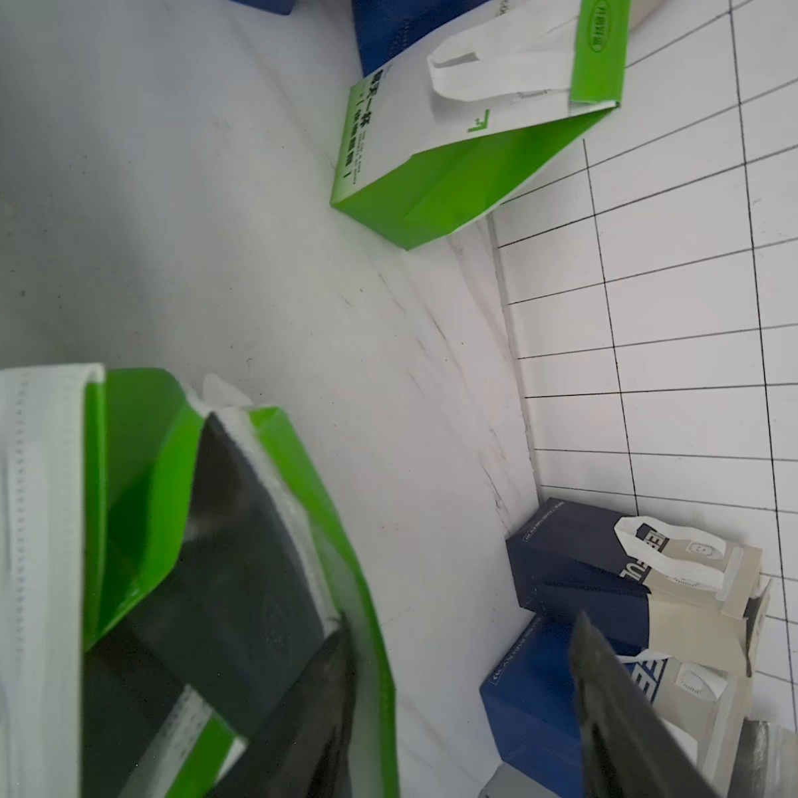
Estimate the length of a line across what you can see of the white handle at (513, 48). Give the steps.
Actual size: about 10.0 cm
Edge pixels: (427, 60), (574, 41)
Apparent size = sqrt((574 - 427)^2 + (60 - 41)^2) = 148 px
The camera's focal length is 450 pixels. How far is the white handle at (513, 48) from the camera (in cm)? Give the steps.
Distance = focal length * actual size / apparent size = 450 * 10.0 / 148 = 30.4 cm
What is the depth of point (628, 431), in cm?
60.2
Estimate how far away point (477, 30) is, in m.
0.321
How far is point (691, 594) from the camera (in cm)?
45.5
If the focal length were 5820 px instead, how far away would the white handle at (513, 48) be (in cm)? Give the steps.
Distance = focal length * actual size / apparent size = 5820 * 10.0 / 148 = 393.2 cm
